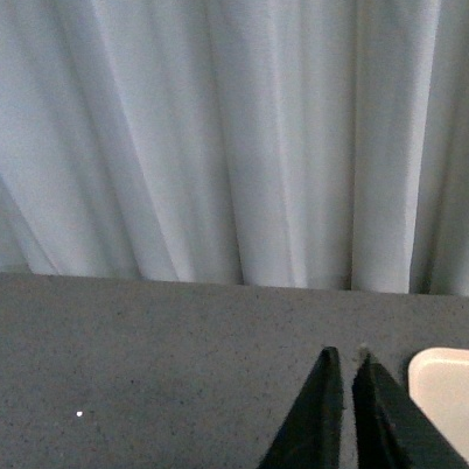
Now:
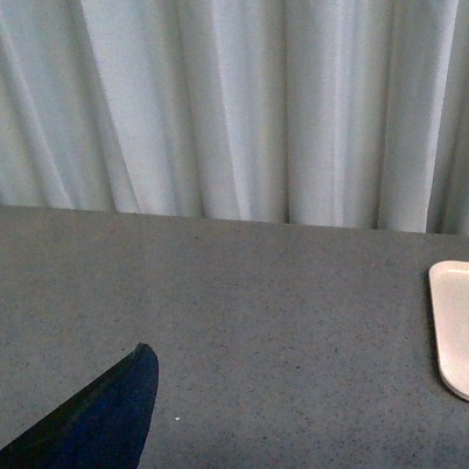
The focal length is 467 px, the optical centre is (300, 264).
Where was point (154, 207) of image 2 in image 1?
[74, 266]
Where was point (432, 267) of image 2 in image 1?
[413, 358]
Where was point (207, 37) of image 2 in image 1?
[102, 64]
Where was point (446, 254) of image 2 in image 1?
[433, 329]
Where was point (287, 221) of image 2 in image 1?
[238, 279]
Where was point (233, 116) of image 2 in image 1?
[153, 160]
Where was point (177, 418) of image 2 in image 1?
out of view
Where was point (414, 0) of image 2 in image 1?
[378, 5]
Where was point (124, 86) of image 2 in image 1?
[7, 128]
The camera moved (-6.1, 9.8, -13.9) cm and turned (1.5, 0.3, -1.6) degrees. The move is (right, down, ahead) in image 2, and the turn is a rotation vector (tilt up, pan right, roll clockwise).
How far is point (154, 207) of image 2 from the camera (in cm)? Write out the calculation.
Match in image 1: (74, 266)
Lens distortion: small
With the camera's turn undone = (74, 266) rotated by (-1.5, -0.3, 1.6) degrees = (71, 272)
Parallax in x = 71 − 154 = -83 px
Pixels from centre = 71 − 300 = -229 px
Depth = (focal length × move right − pixels from centre × move ahead) / parallax = (467 × (-6.1) − (-229) × (-13.9)) / (-83) = (-2848.7 − 3183.1) / (-83) = -6031.8 / (-83) = 72.7 cm
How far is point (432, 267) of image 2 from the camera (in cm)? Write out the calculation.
Match in image 1: (413, 358)
Lens distortion: small
With the camera's turn undone = (413, 358) rotated by (-1.5, -0.3, 1.6) degrees = (408, 374)
Parallax in y = 374 − 267 = 107 px
Pixels from centre = 374 − 264 = 110 px
Depth = (focal length × move down − pixels from centre × move ahead) / parallax = (467 × 9.8 − 110 × (-13.9)) / 107 = (4576.6 − (-1529)) / 107 = 6105.6 / 107 = 57.1 cm
